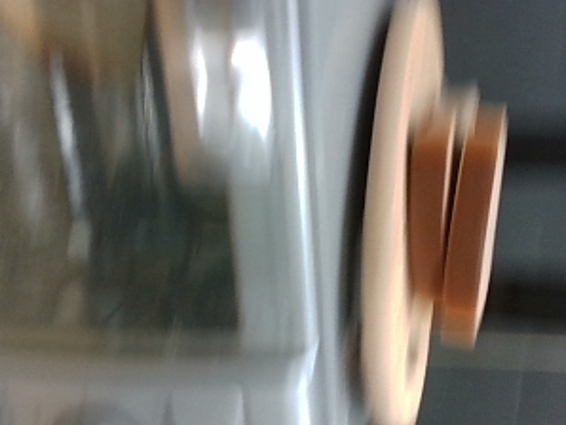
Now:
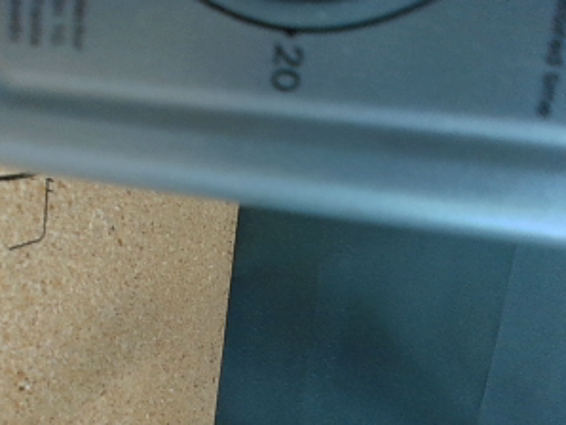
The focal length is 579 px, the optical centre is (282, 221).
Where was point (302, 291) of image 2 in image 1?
hidden
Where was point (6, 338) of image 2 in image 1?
out of view
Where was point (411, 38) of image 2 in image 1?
out of view
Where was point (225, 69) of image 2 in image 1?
out of view
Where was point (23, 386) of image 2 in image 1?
out of view
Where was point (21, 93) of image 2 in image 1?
out of view
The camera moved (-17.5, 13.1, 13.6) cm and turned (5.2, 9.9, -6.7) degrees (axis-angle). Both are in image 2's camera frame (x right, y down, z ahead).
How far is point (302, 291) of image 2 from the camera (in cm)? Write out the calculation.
Same point in image 1: hidden, so can't triangulate
Depth by eye ≈ 43.0 cm
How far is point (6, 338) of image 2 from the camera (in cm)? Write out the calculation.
Same point in image 1: out of view, so can't triangulate
Depth by eye ≈ 20.2 cm
